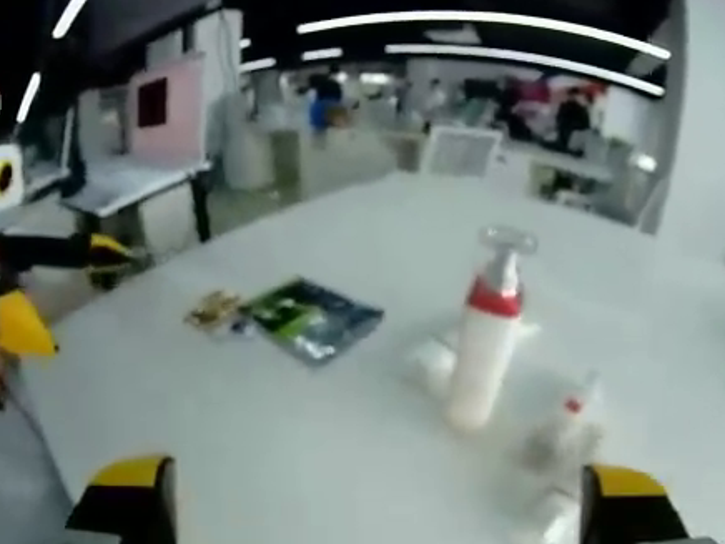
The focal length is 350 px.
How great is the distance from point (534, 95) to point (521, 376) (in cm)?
404.9

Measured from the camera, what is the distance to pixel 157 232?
66.77 inches

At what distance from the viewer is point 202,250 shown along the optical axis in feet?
1.98

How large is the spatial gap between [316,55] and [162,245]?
3.09 m

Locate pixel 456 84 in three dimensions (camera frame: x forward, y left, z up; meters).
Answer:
(3.440, -1.010, 2.114)

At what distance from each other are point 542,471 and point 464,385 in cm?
10.1

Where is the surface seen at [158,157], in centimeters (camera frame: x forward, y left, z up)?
(69.4, 47.2, 27.5)

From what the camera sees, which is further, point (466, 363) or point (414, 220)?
point (414, 220)

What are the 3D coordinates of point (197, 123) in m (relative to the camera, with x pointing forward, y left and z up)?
(0.602, 0.327, 0.298)

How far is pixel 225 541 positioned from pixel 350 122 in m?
3.16

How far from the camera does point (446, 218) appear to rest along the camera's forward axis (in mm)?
750

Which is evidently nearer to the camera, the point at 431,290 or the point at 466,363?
the point at 466,363

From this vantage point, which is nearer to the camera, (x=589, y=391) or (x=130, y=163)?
(x=589, y=391)

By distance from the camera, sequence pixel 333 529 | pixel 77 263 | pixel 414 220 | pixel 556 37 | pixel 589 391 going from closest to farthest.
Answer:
pixel 333 529 → pixel 77 263 → pixel 589 391 → pixel 414 220 → pixel 556 37

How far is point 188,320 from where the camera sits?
1.337ft

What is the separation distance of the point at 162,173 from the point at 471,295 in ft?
2.08

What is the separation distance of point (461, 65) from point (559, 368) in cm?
395.3

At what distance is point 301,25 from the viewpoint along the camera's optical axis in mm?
3478

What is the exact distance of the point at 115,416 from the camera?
260 mm

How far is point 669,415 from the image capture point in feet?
0.81

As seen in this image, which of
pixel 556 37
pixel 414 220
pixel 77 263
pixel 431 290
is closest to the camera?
pixel 77 263

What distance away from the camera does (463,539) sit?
0.587 ft

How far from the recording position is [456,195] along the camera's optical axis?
3.065ft
